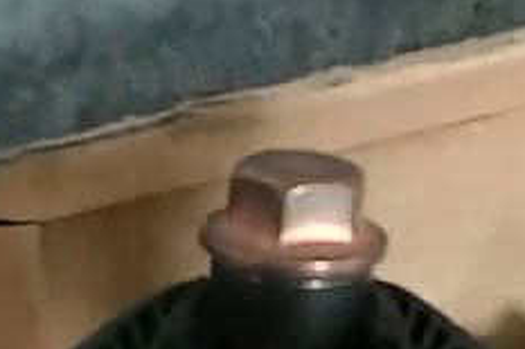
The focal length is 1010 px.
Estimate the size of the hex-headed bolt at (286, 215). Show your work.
Real size ≈ 1.8 cm
Edges: (212, 215), (361, 215)
Size in pixels = 361 - 212 = 149 px
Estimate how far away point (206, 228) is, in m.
0.116
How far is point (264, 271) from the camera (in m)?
0.109
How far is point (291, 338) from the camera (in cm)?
11.1
